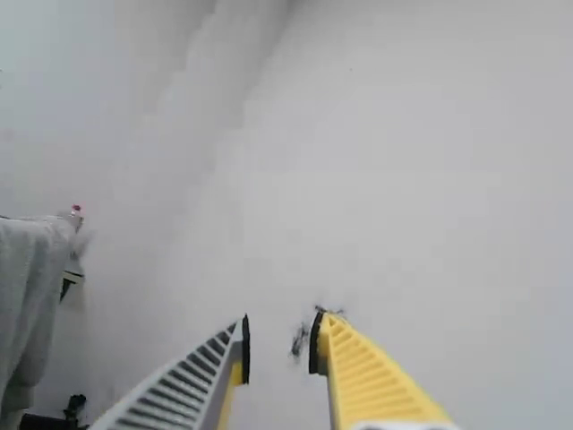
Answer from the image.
- Which is at a greater distance from the camera, the spot at pixel 277,206 or the spot at pixel 409,322?
- The spot at pixel 277,206.
- Which is at a greater distance from the camera, the spot at pixel 406,73 or the spot at pixel 29,232?
- The spot at pixel 406,73.
- Which is at a greater distance from the camera, the spot at pixel 414,236 or the spot at pixel 188,243?
- The spot at pixel 188,243.
